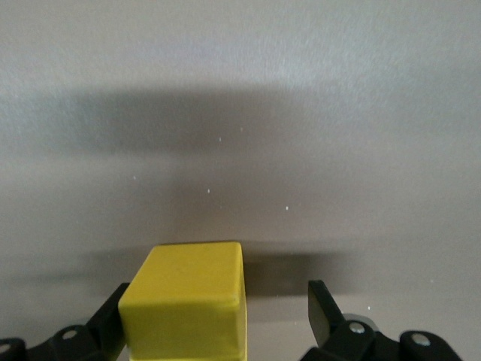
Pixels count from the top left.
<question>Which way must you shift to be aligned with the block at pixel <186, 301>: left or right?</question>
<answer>Left.</answer>
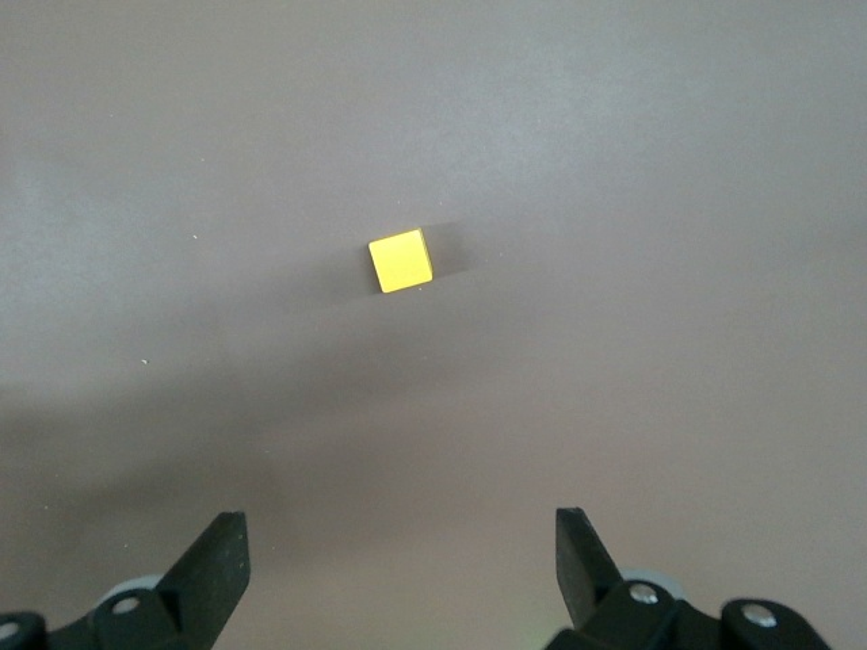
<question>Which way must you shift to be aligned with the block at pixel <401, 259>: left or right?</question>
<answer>Left.</answer>
